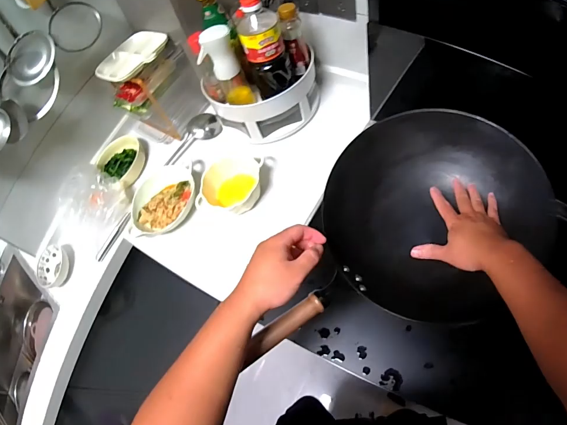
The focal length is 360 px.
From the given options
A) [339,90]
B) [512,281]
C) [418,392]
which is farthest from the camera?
[339,90]

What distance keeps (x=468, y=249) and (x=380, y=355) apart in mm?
274

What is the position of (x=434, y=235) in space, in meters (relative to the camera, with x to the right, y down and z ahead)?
(0.263, 0.038, 0.592)

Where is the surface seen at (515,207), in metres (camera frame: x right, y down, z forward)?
(0.378, -0.018, 0.507)

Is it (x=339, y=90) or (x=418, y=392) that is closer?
(x=418, y=392)

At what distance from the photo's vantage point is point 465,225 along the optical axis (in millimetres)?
427

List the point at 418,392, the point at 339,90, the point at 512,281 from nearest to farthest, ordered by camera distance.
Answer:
the point at 512,281 → the point at 418,392 → the point at 339,90

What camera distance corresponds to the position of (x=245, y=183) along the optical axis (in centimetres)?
78.3

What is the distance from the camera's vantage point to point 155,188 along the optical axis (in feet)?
2.661

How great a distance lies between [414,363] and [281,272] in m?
0.346

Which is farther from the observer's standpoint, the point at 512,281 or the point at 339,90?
the point at 339,90

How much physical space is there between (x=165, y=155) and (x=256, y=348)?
0.624 metres

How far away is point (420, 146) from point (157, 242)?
0.595 metres

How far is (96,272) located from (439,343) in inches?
30.63

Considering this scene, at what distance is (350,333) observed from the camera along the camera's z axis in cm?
60.5

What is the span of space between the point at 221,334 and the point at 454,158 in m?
0.498

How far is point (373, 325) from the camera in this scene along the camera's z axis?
0.599m

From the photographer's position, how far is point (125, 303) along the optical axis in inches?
55.07

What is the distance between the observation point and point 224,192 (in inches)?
30.66

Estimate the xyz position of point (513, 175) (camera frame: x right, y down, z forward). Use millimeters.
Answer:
(372, -71, 507)

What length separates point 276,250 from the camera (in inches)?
16.20

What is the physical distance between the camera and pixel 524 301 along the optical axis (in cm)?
31.5
